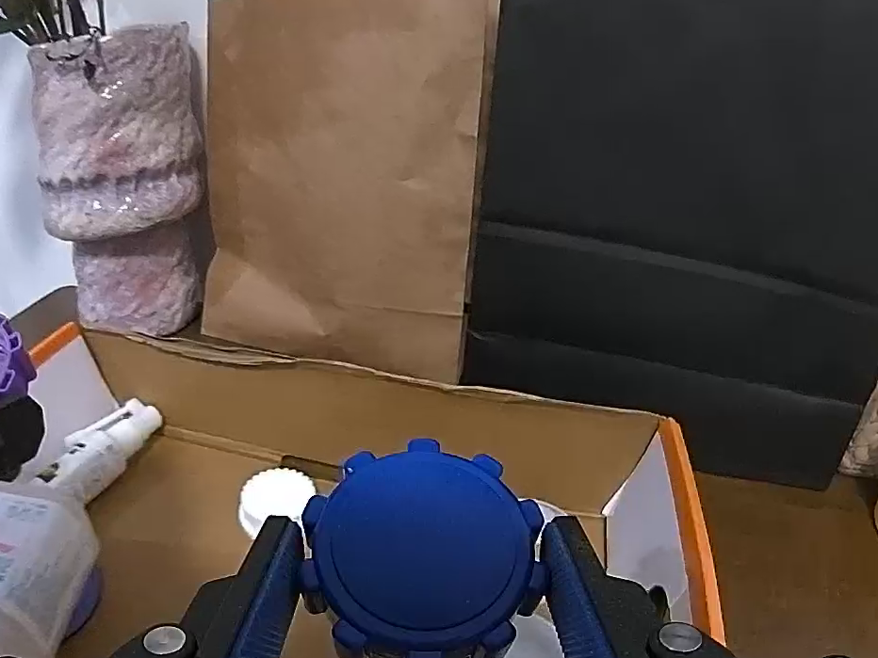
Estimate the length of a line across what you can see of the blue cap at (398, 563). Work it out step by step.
Actual size ≈ 4.6 cm
Edges: (301, 566), (537, 559)
Size in the image = √((537 − 301)² + (566 − 559)²) = 236 px
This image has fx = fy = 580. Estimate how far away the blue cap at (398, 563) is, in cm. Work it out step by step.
Distance = focal length × actual size / size in the image = 580 × 4.6 / 236 = 11.3 cm
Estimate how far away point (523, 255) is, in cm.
29.2
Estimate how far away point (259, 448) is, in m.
0.309
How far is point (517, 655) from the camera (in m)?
0.170
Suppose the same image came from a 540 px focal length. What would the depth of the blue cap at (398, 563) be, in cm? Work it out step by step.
Distance = focal length × actual size / size in the image = 540 × 4.6 / 236 = 10.5 cm
